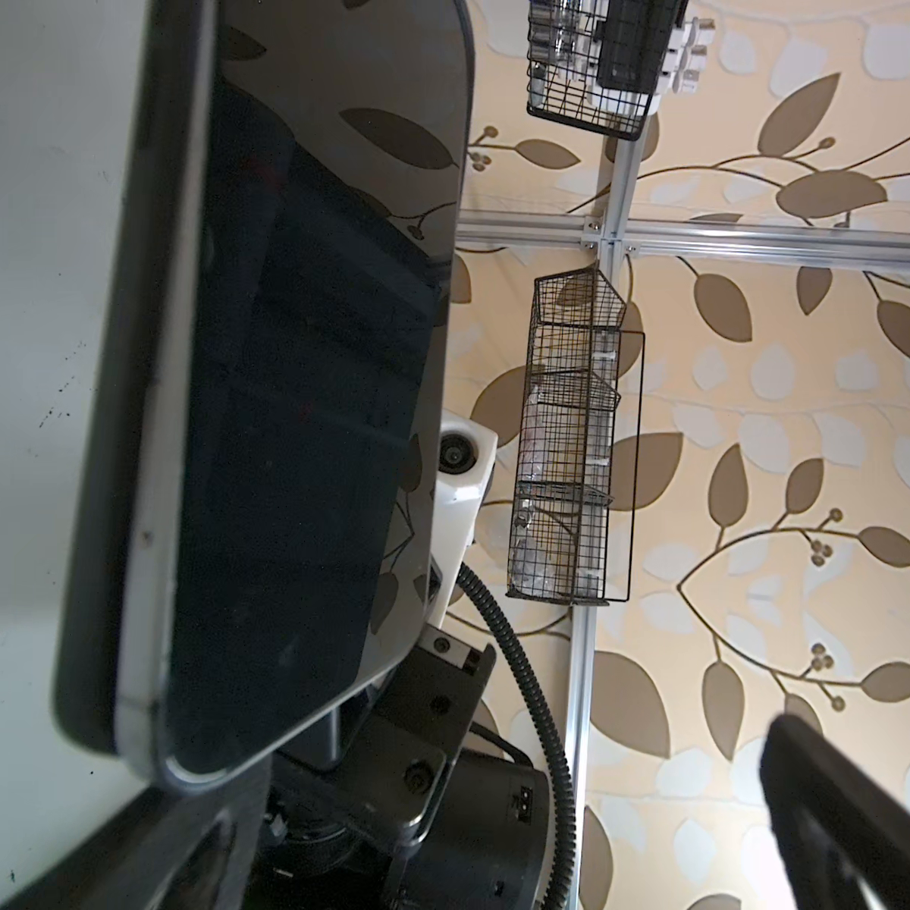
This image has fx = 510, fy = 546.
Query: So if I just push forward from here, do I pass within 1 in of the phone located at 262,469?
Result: No.
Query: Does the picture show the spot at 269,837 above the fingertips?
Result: No.
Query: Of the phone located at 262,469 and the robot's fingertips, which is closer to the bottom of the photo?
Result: The robot's fingertips.
